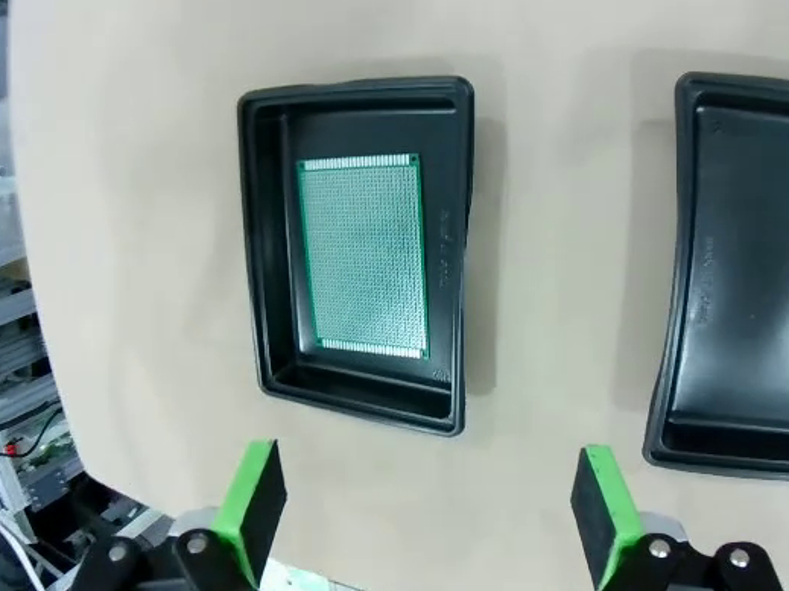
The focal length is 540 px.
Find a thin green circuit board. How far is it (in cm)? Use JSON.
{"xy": [358, 199], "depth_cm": 30.9}
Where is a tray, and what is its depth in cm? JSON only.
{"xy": [780, 380], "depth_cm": 24.3}
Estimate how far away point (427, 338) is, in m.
0.319
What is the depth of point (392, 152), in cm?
29.3
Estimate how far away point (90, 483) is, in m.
2.126
